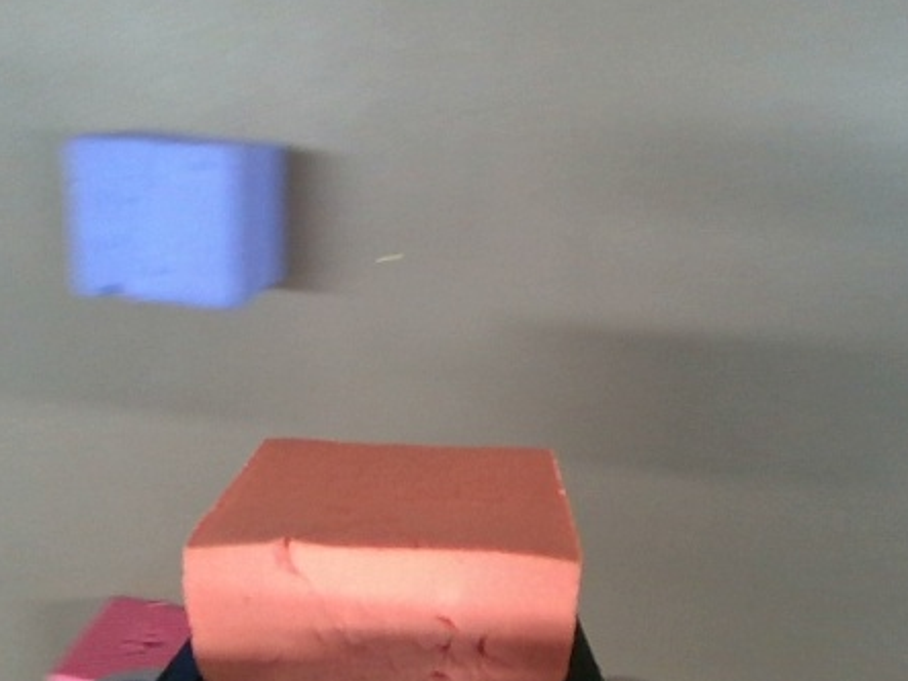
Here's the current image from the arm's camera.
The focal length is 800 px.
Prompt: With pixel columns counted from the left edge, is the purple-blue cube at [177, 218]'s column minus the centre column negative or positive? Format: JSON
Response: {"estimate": "negative"}

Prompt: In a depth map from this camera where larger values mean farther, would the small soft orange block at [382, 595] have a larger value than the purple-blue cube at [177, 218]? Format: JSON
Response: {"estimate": "no"}

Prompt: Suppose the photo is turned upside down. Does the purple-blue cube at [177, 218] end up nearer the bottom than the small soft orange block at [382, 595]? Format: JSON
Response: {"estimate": "yes"}

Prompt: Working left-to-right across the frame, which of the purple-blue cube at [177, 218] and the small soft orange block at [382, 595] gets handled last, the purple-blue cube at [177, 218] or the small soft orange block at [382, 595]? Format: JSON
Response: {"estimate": "the small soft orange block"}

